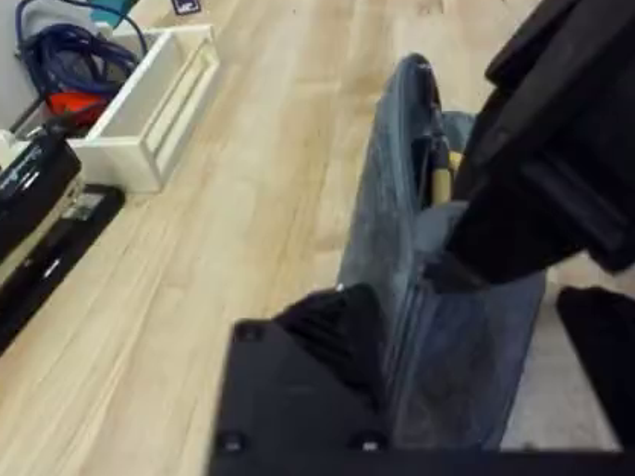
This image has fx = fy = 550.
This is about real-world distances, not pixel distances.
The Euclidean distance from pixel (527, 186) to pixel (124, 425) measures 235 millimetres.
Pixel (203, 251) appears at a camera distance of 352 millimetres.
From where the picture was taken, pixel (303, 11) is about 598 millimetres away.
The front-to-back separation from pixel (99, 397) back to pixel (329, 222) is 68 millimetres.
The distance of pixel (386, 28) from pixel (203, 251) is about 316 millimetres.
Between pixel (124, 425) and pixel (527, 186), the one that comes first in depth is pixel (527, 186).
